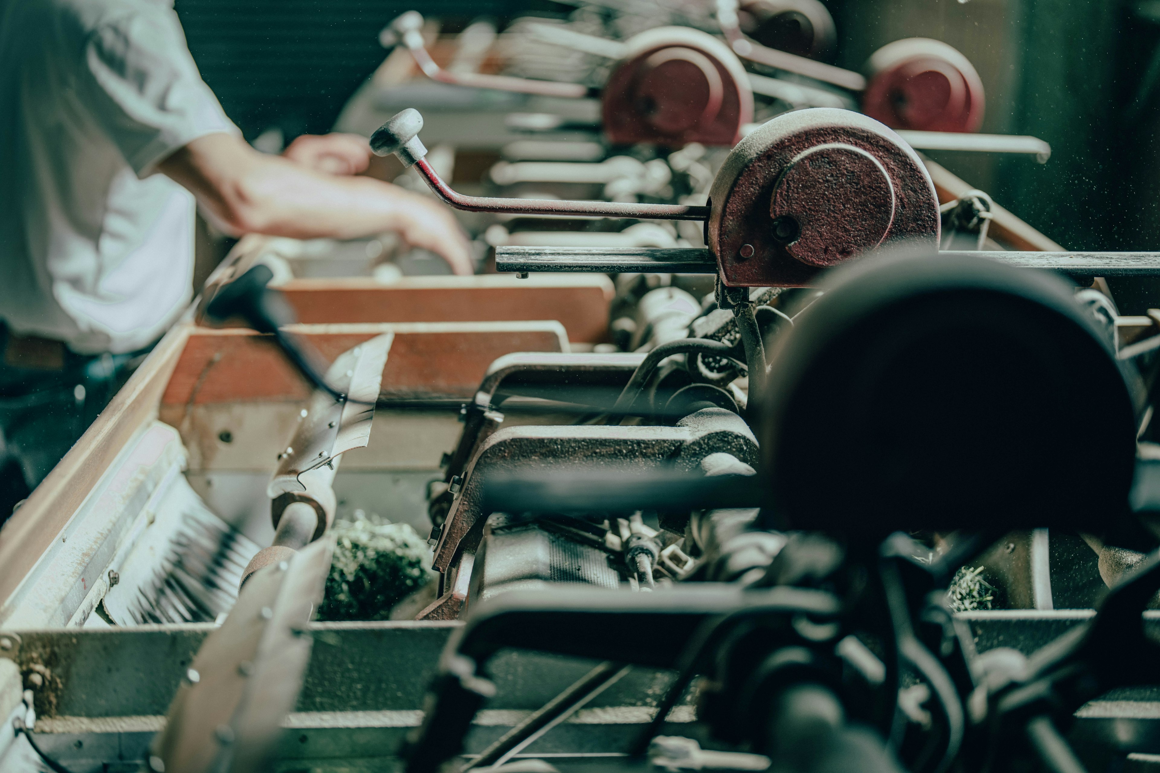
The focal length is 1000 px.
Q1. I want to know how far the surface at 51,14 is from the camera. [cm] Digits only.
A1. 117.3

Q2. In this image, which is closer: the metal pipe at pixel 556,205 or the wooden plank at pixel 401,374?
A2. metal pipe

Q3. Find the distance between the black rubber hose at pixel 657,360 and the camera. [cm] Digits only.
A3. 92.1

Q4. please estimate depth for the surface at 851,318
[cm] Digits only.
A4. 50.5

Q5. Give me the range from the camera to the surface at 491,403. [cm] Digits only.
A5. 101.8

Q6. How much distance lies between the wooden plank at pixel 401,374 and the black rubber hose at pixel 657,360, point to point (cm)? Digits only.
A6. 45.6

Q7. Q: distance between the surface at 381,549 and the metal pipe at pixel 556,205 (cm)? Digits only.
A7. 46.3

